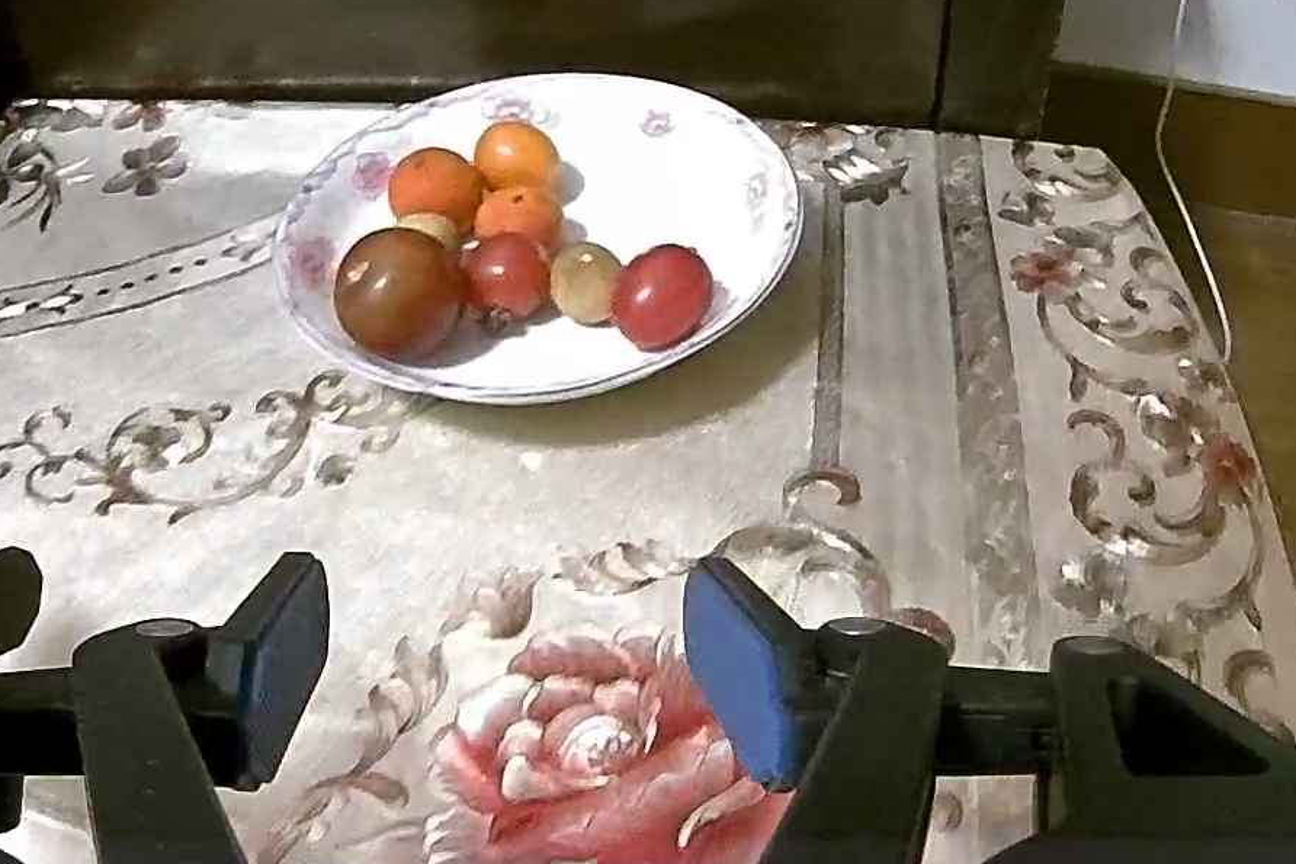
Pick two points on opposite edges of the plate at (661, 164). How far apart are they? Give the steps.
Real size ~ 17.7 cm
Edge pixels: (277, 286), (798, 192)
Size in pixels = sqrt((798 - 277)**2 + (286 - 192)**2) = 529 px
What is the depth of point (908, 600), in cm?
26.4
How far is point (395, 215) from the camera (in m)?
0.391
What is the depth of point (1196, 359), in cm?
31.1
